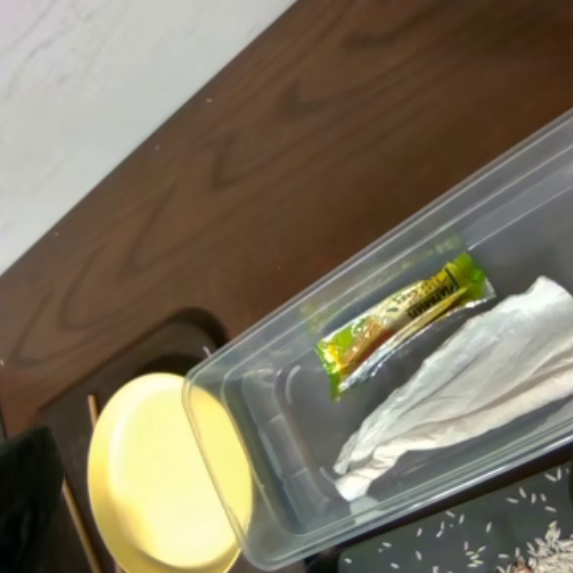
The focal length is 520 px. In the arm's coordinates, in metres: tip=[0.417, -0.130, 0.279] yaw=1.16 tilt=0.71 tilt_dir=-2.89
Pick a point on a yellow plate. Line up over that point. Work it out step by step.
Yellow plate: pixel (156, 506)
Where the gripper would land: (503, 381)
Offset right in the image ≈ -0.308 m
Offset up in the image ≈ -0.127 m
Image right, in the arm's axes = (cos(yaw), sin(yaw)) = (cos(1.16), sin(1.16)) = (0.399, 0.917)
Image up, in the arm's axes = (-sin(yaw), cos(yaw)) = (-0.917, 0.399)
Move = offset right * image right + offset up * image up = -0.308 * (0.399, 0.917) + (-0.127) * (-0.917, 0.399) = (-0.006, -0.333) m
New position = tip + move = (0.417, -0.130) + (-0.006, -0.333) = (0.411, -0.463) m
Distance to move = sqrt((-0.006)^2 + (-0.333)^2) = 0.333 m
Lined up before moving (within 0.02 m)? 0.333 >= 0.02, so no
